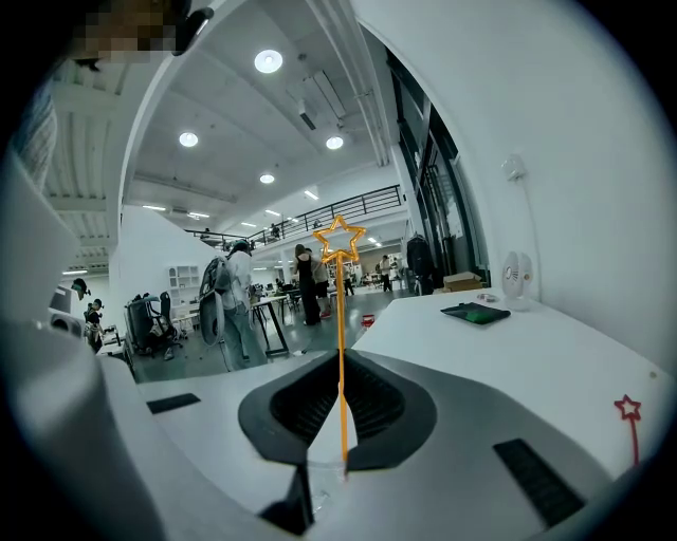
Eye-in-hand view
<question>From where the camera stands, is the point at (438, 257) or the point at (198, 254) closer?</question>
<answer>the point at (438, 257)</answer>
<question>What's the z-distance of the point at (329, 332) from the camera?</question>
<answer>approx. 2.61 m</answer>
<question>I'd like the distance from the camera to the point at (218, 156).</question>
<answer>approx. 3.57 m</answer>
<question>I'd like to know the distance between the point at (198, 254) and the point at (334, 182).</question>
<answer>approx. 5.15 m</answer>
